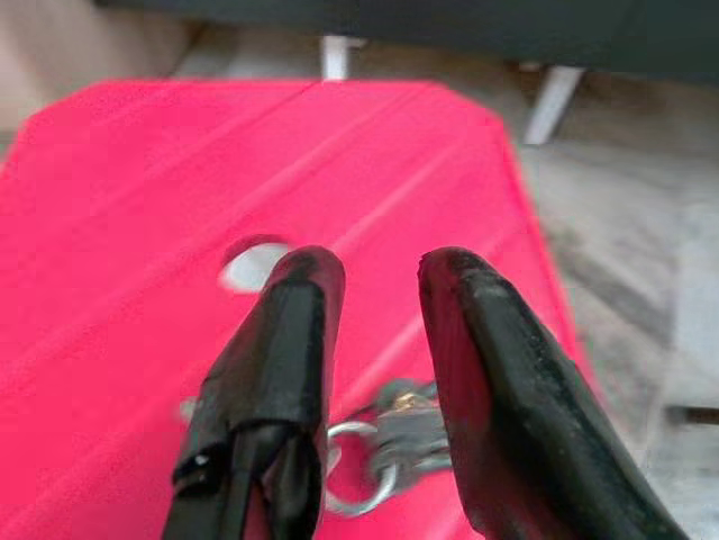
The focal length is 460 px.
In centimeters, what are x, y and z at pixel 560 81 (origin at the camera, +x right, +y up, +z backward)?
(35.9, 31.5, -78.1)

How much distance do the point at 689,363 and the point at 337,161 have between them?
27.11 inches

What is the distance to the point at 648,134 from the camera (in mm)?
920

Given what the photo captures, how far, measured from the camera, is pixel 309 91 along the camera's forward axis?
270 mm

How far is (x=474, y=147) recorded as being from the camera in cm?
25.1

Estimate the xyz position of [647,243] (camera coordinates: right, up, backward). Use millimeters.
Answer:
(516, 34, -784)

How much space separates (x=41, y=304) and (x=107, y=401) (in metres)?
0.055

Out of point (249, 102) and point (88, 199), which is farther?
point (249, 102)

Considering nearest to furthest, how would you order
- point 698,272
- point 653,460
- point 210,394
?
point 210,394
point 653,460
point 698,272

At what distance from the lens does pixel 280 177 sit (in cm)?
22.8

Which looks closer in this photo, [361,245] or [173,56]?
[361,245]

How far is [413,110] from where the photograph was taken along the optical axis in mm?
266

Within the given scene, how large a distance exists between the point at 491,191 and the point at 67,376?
7.88 inches

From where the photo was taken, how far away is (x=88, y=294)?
7.18 inches

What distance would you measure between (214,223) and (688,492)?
67.4cm

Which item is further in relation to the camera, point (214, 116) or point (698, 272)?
point (698, 272)

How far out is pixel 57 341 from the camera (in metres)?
0.168

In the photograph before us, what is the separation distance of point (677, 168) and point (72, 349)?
104.6cm

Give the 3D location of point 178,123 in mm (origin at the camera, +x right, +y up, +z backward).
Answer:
(-98, 78, -251)

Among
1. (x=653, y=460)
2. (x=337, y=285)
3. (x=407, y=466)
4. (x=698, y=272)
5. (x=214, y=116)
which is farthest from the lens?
(x=698, y=272)

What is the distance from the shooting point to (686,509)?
0.553m

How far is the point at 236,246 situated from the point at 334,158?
0.074 meters

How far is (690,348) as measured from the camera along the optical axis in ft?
2.209
